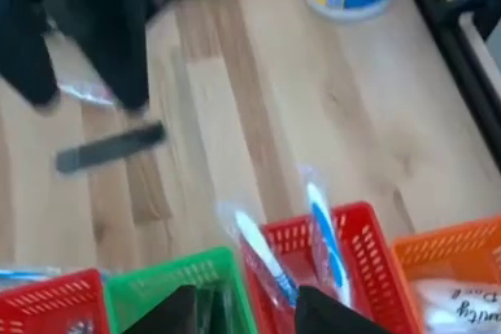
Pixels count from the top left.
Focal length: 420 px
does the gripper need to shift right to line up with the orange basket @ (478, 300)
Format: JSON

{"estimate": true}

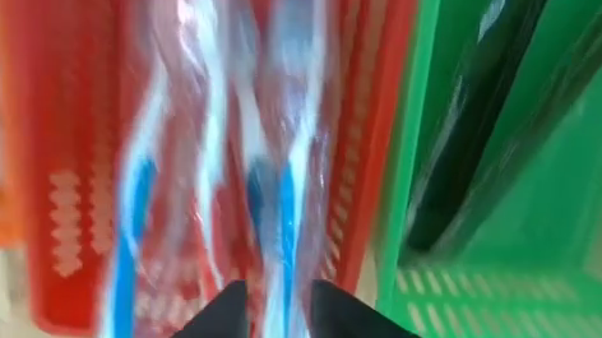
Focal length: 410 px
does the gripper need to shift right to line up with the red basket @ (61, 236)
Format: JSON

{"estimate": false}

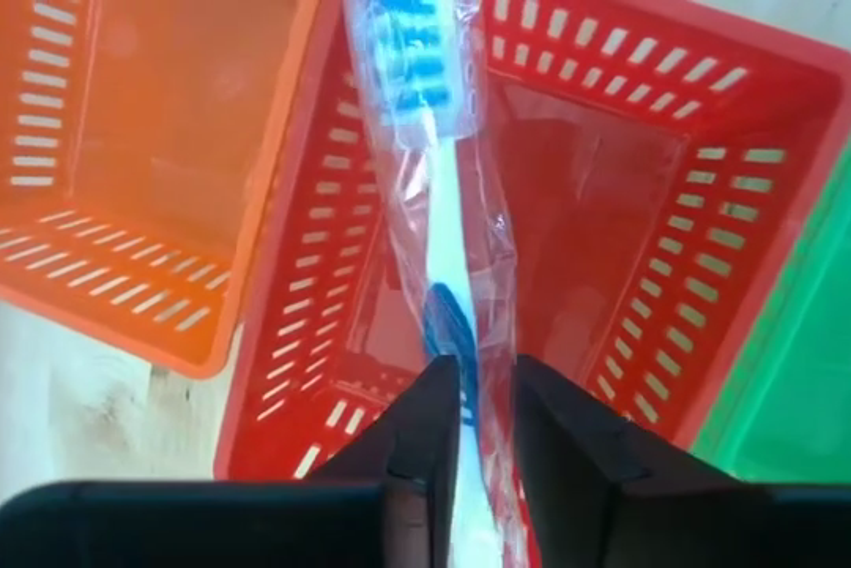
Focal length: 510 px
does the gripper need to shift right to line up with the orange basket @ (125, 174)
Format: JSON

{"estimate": false}

